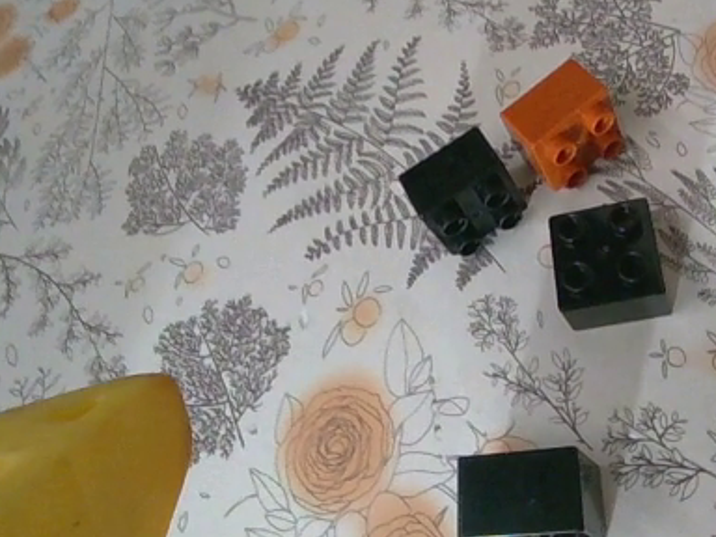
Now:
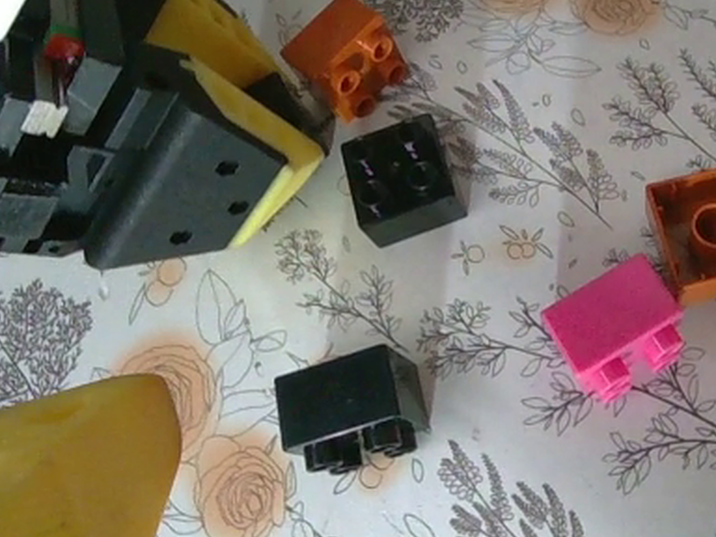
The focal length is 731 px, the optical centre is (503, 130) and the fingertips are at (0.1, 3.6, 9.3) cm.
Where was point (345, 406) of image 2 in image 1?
[527, 507]
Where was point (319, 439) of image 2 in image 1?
[496, 536]
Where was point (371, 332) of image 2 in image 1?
[556, 420]
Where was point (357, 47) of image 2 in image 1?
[578, 118]
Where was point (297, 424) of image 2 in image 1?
[475, 514]
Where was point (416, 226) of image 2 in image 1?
[617, 316]
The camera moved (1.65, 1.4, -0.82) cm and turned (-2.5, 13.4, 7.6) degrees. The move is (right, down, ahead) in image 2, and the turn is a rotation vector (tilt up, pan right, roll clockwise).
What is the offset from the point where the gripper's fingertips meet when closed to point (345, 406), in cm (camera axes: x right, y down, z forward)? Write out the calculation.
In image 1: (527, 507)
Lens distortion: small
Corrected for the turn = (527, 507) rotated by (2.5, -13.4, -7.6) degrees = (404, 477)
Disparity in y = 477 - 406 = 71 px
Pixels from centre = 477 - 130 = 347 px
Depth = (focal length · move down - pixels from centre · move ahead) / disparity = (731 · 1.4 - 347 · (-0.82)) / 71 = (1023.4 - (-284.54)) / 71 = 1307.94 / 71 = 18.4 cm
Right of the camera = (x - centre x) · depth / focal length = (345 - 503) · 18.4 / 731 = -4.0 cm
Down from the camera = (y - centre y) · depth / focal length = (406 - 130) · 18.4 / 731 = 6.9 cm
From the fingertips = (right, down, depth) - fingertips = (-4.0, 6.9, 18.4) - (0.1, 3.6, 9.3) = (-4.1, 3.3, 9.1) cm
If I closed now, would that point be between the fingertips? no
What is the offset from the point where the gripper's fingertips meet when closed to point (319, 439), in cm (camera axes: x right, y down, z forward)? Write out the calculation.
In image 1: (496, 536)
Lens distortion: small
Corrected for the turn = (496, 536) rotated by (2.5, -13.4, -7.6) degrees = (377, 512)
Disparity in y = 512 - 439 = 73 px
Pixels from centre = 512 - 130 = 382 px
Depth = (focal length · move down - pixels from centre · move ahead) / disparity = (731 · 1.4 - 382 · (-0.82)) / 73 = (1023.4 - (-313.24)) / 73 = 1336.64 / 73 = 18.3 cm
Right of the camera = (x - centre x) · depth / focal length = (319 - 503) · 18.3 / 731 = -4.6 cm
Down from the camera = (y - centre y) · depth / focal length = (439 - 130) · 18.3 / 731 = 7.7 cm
From the fingertips = (right, down, depth) - fingertips = (-4.6, 7.7, 18.3) - (0.1, 3.6, 9.3) = (-4.7, 4.1, 9.0) cm
If I closed now, would that point be between the fingertips? no
